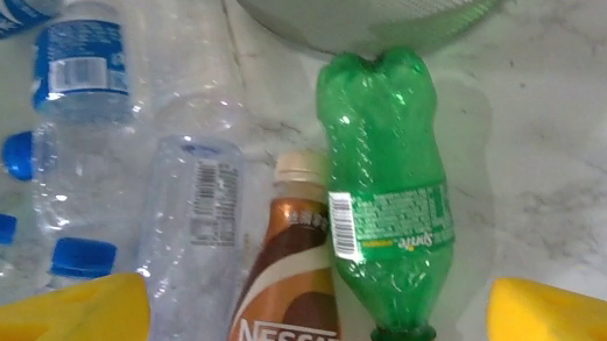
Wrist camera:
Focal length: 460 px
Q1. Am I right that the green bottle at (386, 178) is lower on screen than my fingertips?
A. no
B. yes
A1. A. no

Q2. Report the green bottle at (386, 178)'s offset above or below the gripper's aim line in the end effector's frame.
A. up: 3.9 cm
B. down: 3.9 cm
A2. B. down: 3.9 cm

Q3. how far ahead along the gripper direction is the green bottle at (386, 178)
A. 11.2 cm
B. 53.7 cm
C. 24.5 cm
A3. A. 11.2 cm

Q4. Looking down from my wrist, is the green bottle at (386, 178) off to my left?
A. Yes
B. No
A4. B. No

